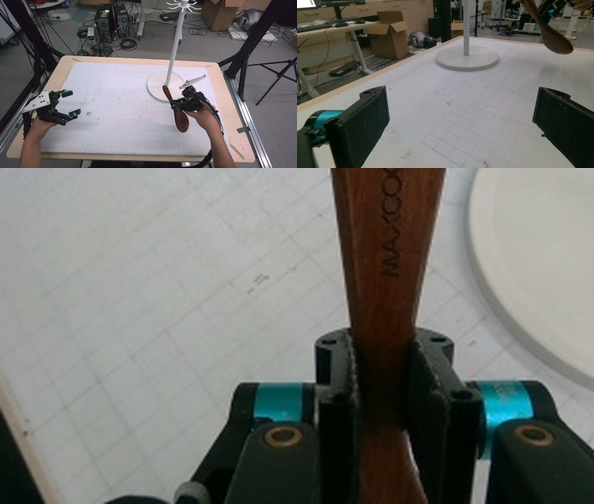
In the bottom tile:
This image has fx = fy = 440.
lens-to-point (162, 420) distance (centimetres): 24.9
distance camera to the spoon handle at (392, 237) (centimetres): 8.3
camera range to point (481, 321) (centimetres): 23.0
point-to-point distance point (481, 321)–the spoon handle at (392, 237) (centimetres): 16.9
